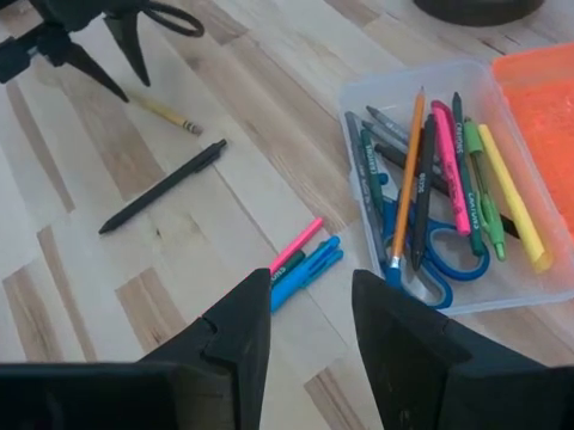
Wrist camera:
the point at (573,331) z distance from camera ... 27.8 centimeters
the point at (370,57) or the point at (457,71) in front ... The point at (457,71)
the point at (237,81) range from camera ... 41.8 centimeters
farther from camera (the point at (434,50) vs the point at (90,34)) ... The point at (90,34)
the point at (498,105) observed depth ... 32.7 centimeters
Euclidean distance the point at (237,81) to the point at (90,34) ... 22.4 centimeters
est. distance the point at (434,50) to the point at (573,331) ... 28.7 centimeters
